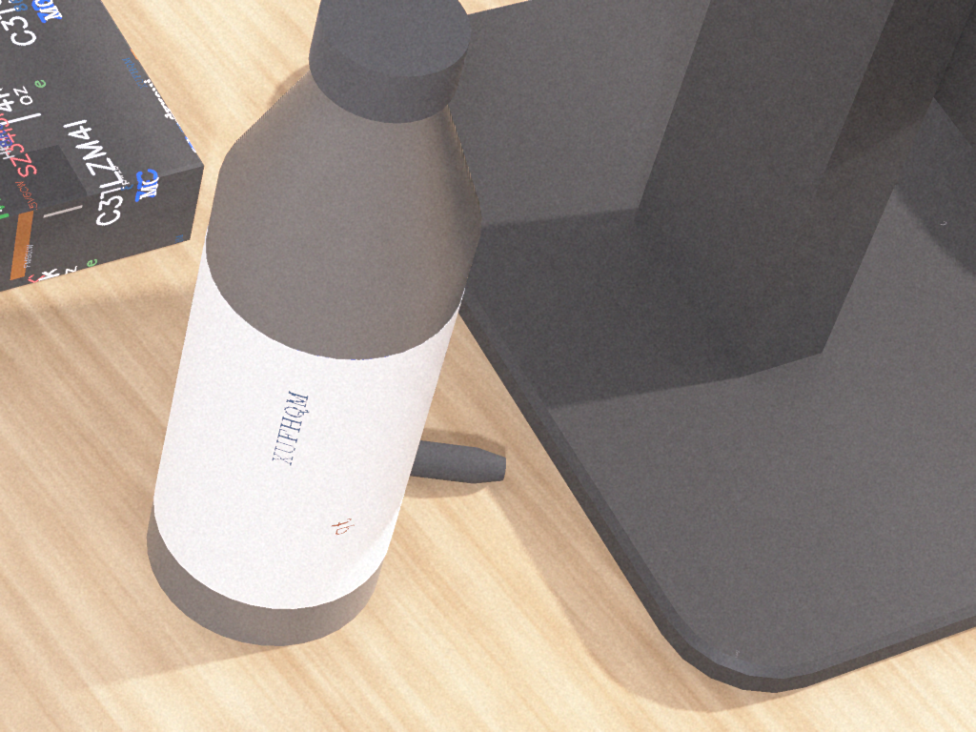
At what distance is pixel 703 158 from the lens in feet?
2.600

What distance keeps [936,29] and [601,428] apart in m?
0.132

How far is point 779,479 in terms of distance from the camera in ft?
2.574

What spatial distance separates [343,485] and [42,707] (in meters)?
0.087

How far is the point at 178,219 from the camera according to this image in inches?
31.47

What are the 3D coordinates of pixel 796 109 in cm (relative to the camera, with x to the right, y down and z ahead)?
(7.2, -6.0, 75.0)

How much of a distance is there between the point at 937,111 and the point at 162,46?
21.2 centimetres

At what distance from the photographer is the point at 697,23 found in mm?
884

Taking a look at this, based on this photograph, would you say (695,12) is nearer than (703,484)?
No

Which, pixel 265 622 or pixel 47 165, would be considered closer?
pixel 265 622

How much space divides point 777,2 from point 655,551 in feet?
0.435

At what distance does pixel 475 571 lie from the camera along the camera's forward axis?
2.496ft

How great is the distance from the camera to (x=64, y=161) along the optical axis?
2.553ft

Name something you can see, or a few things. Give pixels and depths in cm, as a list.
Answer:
- bottle (318,330): 65.1 cm

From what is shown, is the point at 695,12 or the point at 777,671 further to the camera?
the point at 695,12

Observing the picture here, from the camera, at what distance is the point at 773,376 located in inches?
31.74

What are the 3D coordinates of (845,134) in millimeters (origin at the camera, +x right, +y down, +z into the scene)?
(82, -53, 738)

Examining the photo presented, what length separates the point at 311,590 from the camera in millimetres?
721
